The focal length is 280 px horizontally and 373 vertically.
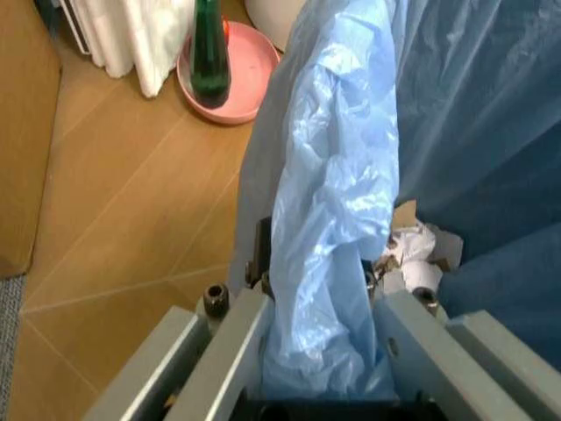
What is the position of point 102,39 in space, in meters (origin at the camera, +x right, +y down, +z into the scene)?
(-0.315, -0.232, 0.505)

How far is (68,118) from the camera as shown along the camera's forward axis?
0.515 meters

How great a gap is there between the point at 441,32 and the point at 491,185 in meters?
0.089

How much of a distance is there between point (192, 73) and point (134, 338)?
352 millimetres

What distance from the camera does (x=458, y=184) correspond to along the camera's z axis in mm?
208

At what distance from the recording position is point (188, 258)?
0.462 metres

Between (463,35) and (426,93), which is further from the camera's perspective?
(426,93)

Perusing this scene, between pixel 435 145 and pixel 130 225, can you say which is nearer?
pixel 435 145

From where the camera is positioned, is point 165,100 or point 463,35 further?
point 165,100

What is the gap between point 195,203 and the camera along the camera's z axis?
496 mm

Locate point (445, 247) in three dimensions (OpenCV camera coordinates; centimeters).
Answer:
(13.8, 2.2, 23.4)

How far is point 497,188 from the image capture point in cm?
19.3

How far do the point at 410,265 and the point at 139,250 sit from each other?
39.7 cm

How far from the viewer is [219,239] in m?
0.480

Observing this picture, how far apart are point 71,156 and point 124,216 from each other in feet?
0.432

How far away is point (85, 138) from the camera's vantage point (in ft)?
1.664

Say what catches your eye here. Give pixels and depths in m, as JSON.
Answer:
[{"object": "bin", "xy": [416, 254], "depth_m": 0.232}]

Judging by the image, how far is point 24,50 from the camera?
431mm
